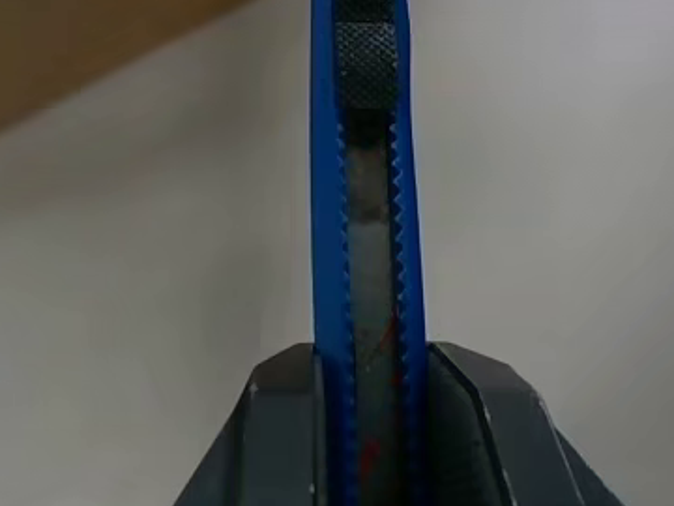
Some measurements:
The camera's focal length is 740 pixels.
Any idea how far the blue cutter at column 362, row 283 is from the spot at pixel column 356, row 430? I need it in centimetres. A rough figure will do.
Roughly 2cm
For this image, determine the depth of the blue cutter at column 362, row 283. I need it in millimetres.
Roughly 94mm
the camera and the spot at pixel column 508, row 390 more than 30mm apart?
Yes
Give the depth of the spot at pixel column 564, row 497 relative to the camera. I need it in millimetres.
Roughly 64mm
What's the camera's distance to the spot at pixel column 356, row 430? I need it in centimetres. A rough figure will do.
Roughly 9cm
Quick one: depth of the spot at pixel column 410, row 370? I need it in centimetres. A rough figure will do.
Roughly 9cm
